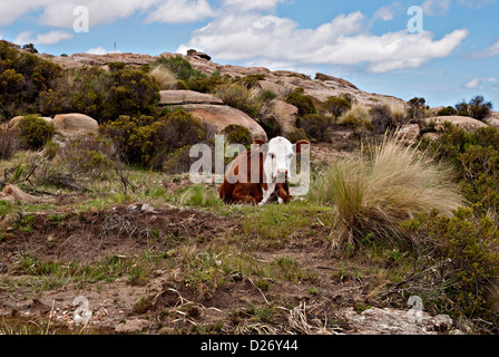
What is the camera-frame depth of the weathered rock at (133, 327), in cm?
338.7
